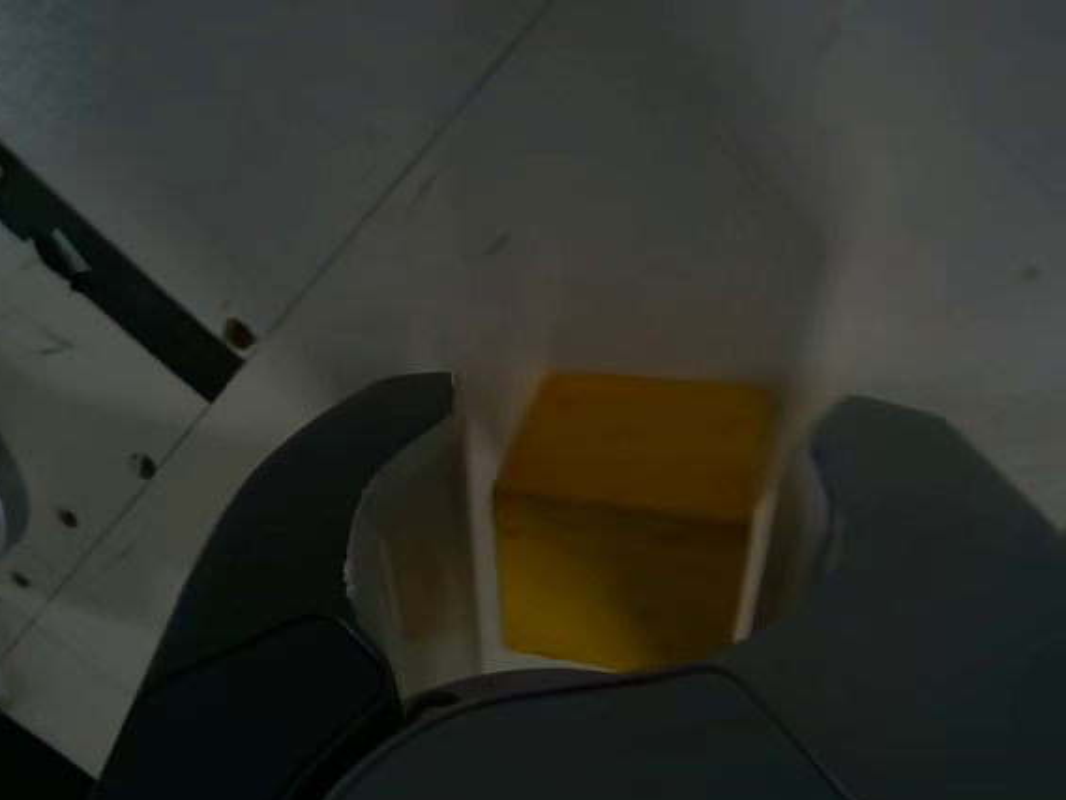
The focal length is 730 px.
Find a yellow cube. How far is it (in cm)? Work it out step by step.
Position in the image: (630, 476)
Edges: (496, 513), (748, 532)
Apparent size = sqrt((748 - 496)**2 + (532 - 513)**2) = 253 px
Physical size ~ 3.7 cm
Distance = focal length * physical size / apparent size = 730 * 3.7 / 253 = 10.7 cm
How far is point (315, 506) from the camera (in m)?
0.087
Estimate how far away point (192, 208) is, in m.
0.153
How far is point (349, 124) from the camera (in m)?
0.132
